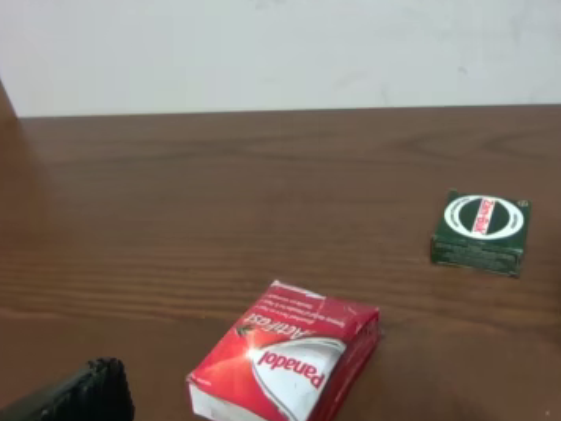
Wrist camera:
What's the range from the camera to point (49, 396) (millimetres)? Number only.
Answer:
82
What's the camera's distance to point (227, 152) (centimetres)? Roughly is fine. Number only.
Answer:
57
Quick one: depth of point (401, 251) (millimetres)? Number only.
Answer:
378
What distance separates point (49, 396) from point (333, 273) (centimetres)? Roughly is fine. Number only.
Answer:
30
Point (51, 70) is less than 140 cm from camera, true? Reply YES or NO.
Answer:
YES.
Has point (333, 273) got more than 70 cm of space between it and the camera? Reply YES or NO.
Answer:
NO.
